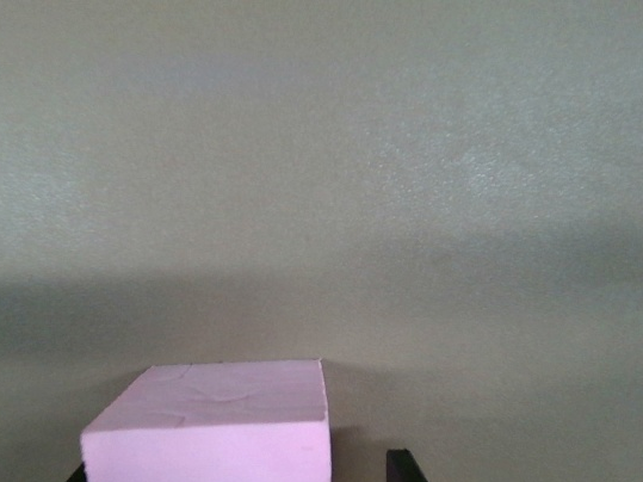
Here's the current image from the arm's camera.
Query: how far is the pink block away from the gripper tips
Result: 5.2 centimetres
